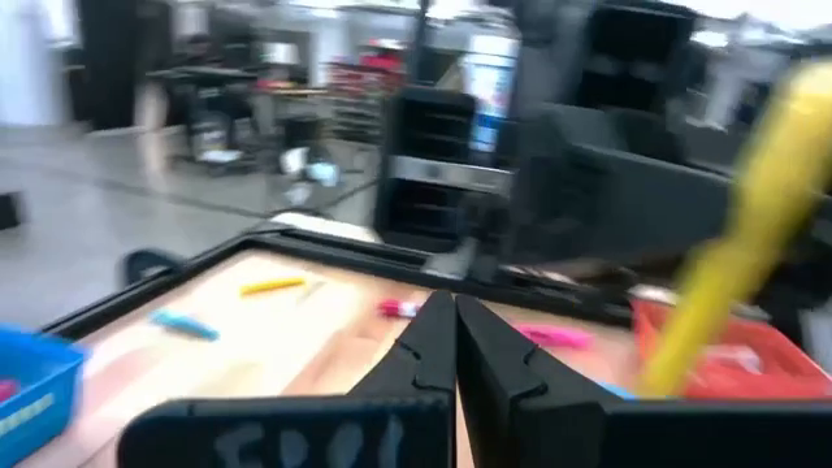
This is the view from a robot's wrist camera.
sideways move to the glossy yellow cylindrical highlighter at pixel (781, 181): Right 2 in.
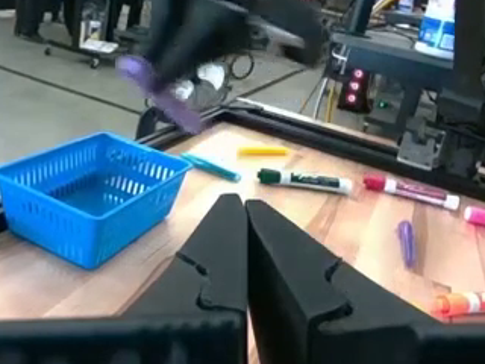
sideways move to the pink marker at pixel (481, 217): Right 10 in.
